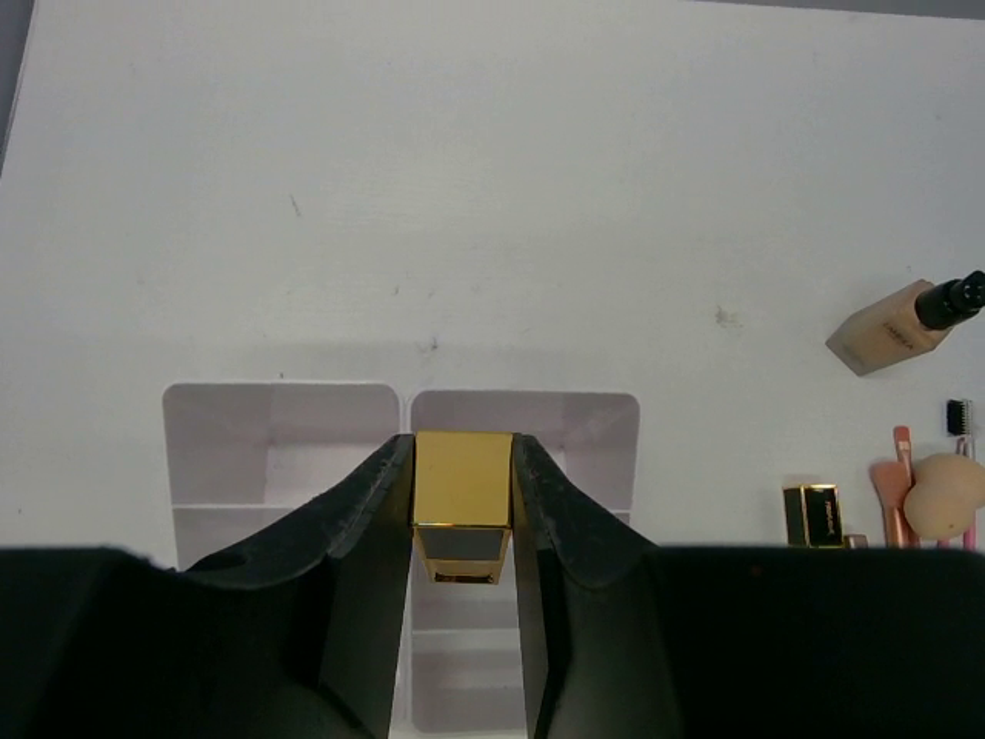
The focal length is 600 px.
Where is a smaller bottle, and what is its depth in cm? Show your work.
Position in the image: (908, 324)
Edges: (897, 293), (928, 351)
Apparent span = √((928 − 897)² + (351 − 293)²) = 66 px
True span ≈ 3.7 cm
Distance from the camera = focal length × true span / apparent span = 600 × 3.7 / 66 = 33.6 cm
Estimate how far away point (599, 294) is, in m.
0.393
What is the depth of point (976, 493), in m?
0.341
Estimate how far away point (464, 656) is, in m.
0.336
